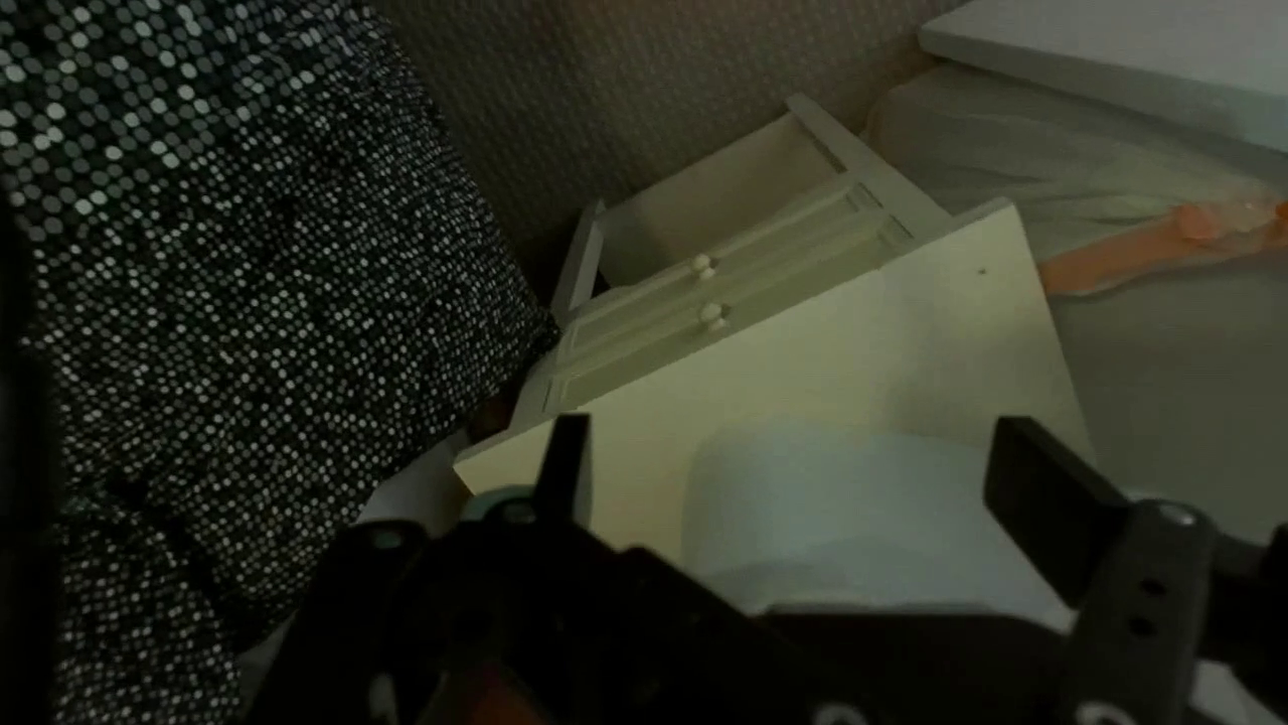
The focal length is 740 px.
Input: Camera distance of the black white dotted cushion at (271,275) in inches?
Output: 18.5
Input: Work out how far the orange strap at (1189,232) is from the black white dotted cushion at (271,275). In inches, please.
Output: 25.2
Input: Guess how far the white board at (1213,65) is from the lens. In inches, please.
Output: 18.4
